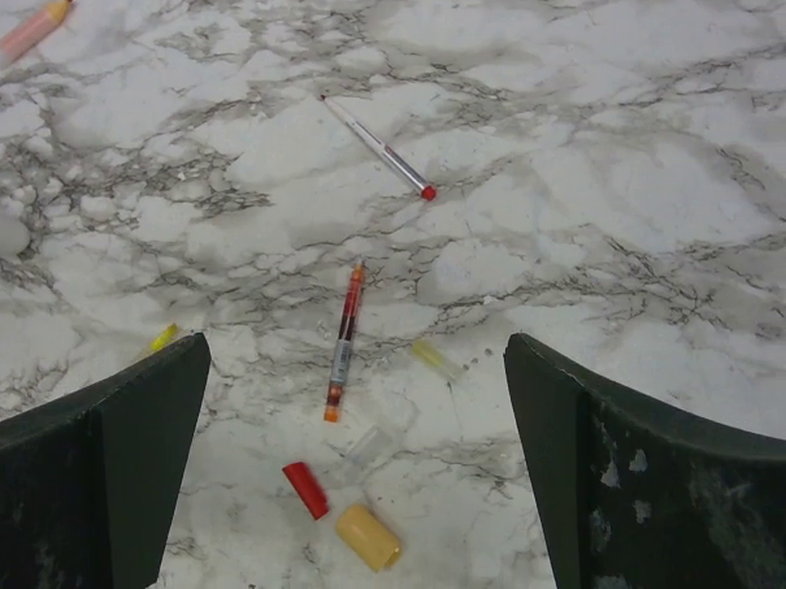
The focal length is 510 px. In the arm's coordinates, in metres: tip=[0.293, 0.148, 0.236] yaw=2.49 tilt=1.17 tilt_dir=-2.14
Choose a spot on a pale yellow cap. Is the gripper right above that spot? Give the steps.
Pale yellow cap: pixel (435, 359)
Spot straight below the gripper: (428, 398)
Gap right in the image ~ 0.006 m
Gap up in the image ~ 0.026 m
Image right, in the arm's axes = (cos(yaw), sin(yaw)) = (cos(2.49), sin(2.49)) = (-0.795, 0.606)
Image up, in the arm's axes = (-sin(yaw), cos(yaw)) = (-0.606, -0.795)
Move = gap right * image right + gap up * image up = 0.006 * (-0.795, 0.606) + 0.026 * (-0.606, -0.795) = (-0.021, -0.017) m
New position = tip + move = (0.293, 0.148) + (-0.021, -0.017) = (0.272, 0.131) m
Distance to move = sqrt((-0.021)**2 + (-0.017)**2) = 0.027 m
Lined up (within 0.02 m)? 0.027 >= 0.02, so no
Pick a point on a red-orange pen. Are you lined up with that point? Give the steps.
Red-orange pen: pixel (344, 340)
Spot straight below the gripper: (428, 398)
Gap right in the image ~ -0.058 m
Gap up in the image ~ 0.043 m
Image right, in the arm's axes = (cos(yaw), sin(yaw)) = (cos(2.49), sin(2.49)) = (-0.795, 0.606)
Image up, in the arm's axes = (-sin(yaw), cos(yaw)) = (-0.606, -0.795)
Move = gap right * image right + gap up * image up = -0.058 * (-0.795, 0.606) + 0.043 * (-0.606, -0.795) = (0.020, -0.069) m
New position = tip + move = (0.293, 0.148) + (0.020, -0.069) = (0.313, 0.079) m
Distance to move = sqrt(0.020**2 + (-0.069)**2) = 0.072 m
Lined up (within 0.02 m)? 0.072 >= 0.02, so no
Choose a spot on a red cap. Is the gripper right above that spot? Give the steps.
Red cap: pixel (304, 489)
Spot straight below the gripper: (428, 398)
Gap right in the image ~ -0.087 m
Gap up in the image ~ -0.060 m
Image right, in the arm's axes = (cos(yaw), sin(yaw)) = (cos(2.49), sin(2.49)) = (-0.795, 0.606)
Image up, in the arm's axes = (-sin(yaw), cos(yaw)) = (-0.606, -0.795)
Move = gap right * image right + gap up * image up = -0.087 * (-0.795, 0.606) + (-0.060) * (-0.606, -0.795) = (0.106, -0.005) m
New position = tip + move = (0.293, 0.148) + (0.106, -0.005) = (0.399, 0.143) m
Distance to move = sqrt(0.106**2 + (-0.005)**2) = 0.106 m
Lined up (within 0.02 m)? 0.106 >= 0.02, so no
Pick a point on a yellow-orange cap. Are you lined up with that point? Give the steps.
Yellow-orange cap: pixel (368, 537)
Spot straight below the gripper: (428, 398)
Gap right in the image ~ -0.041 m
Gap up in the image ~ -0.088 m
Image right, in the arm's axes = (cos(yaw), sin(yaw)) = (cos(2.49), sin(2.49)) = (-0.795, 0.606)
Image up, in the arm's axes = (-sin(yaw), cos(yaw)) = (-0.606, -0.795)
Move = gap right * image right + gap up * image up = -0.041 * (-0.795, 0.606) + (-0.088) * (-0.606, -0.795) = (0.086, 0.045) m
New position = tip + move = (0.293, 0.148) + (0.086, 0.045) = (0.379, 0.193) m
Distance to move = sqrt(0.086**2 + 0.045**2) = 0.097 m
Lined up (within 0.02 m)? 0.097 >= 0.02, so no
